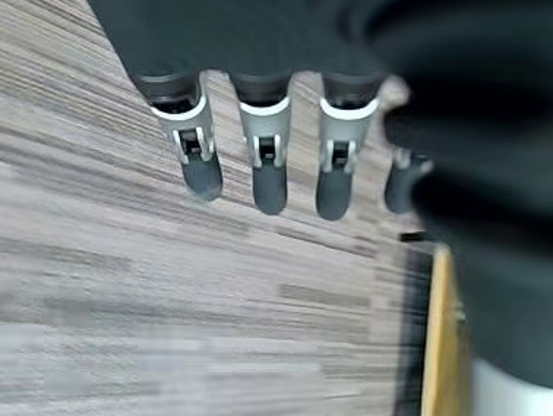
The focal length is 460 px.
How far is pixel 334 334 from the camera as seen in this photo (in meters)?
0.969

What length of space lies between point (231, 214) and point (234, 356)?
0.837 ft

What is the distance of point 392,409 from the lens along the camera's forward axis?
108.2cm

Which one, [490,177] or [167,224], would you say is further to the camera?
[167,224]

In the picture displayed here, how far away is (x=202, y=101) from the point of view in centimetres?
12.9

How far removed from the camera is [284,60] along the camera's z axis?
8.7 centimetres

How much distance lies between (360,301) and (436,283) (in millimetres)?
211

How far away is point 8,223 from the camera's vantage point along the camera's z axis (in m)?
0.621

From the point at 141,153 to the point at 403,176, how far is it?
66.4 cm

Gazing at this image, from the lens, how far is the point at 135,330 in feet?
2.312

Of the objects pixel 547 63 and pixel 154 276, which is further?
pixel 154 276

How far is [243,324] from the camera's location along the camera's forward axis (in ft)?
2.708

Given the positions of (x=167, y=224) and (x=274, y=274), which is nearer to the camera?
(x=167, y=224)

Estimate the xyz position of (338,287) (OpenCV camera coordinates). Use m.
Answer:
(0.138, 0.178, 0.991)

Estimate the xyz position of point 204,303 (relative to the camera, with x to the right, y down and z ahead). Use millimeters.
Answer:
(-122, 165, 781)

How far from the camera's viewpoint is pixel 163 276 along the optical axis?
2.433 ft

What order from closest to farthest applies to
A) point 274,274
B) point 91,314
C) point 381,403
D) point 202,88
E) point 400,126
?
point 400,126 → point 202,88 → point 91,314 → point 274,274 → point 381,403

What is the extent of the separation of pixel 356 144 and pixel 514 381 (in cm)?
8.1

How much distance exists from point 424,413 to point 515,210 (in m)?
1.130

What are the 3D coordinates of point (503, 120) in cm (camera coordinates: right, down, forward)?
(3.0, -1.1, 5.9)

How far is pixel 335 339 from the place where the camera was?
38.23 inches

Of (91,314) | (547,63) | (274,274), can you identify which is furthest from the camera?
(274,274)

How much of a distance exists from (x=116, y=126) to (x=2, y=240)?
0.219 metres
